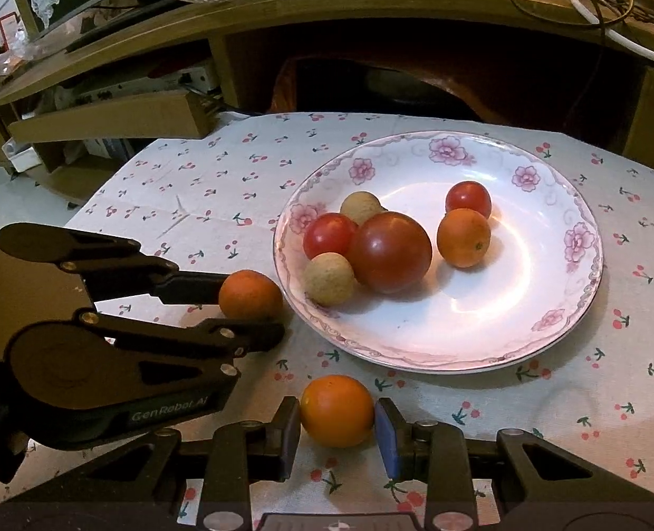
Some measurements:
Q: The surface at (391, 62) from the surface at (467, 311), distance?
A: 28.7 cm
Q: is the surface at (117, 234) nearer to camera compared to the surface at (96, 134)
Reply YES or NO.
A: YES
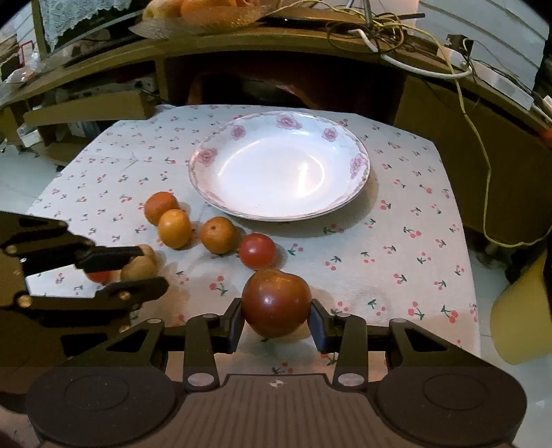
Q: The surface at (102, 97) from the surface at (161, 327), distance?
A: 53.7 cm
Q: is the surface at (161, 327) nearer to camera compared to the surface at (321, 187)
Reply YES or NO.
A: YES
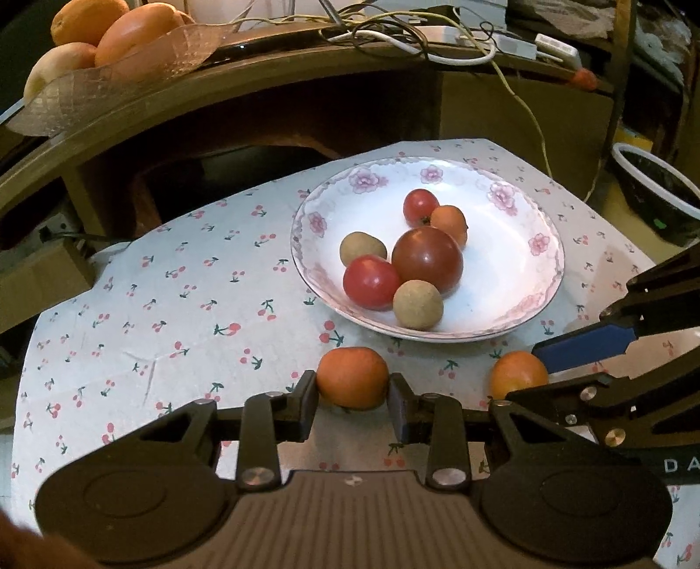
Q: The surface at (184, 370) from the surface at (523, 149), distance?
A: 50.8 cm
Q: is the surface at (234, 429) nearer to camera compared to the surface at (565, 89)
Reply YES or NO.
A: YES
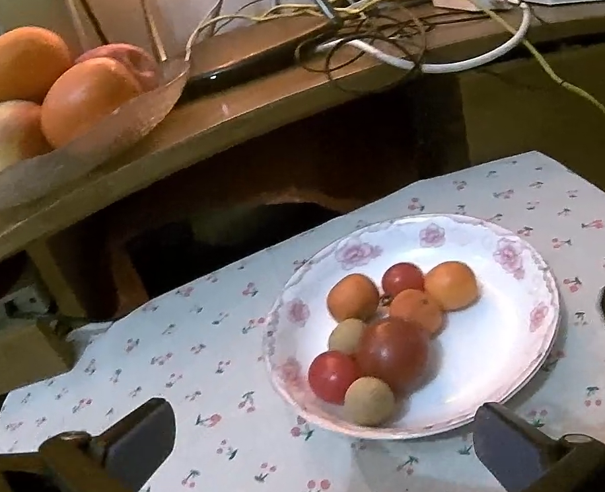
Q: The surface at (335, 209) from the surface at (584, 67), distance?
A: 29.8 cm
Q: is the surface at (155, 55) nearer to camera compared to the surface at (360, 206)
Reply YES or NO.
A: NO
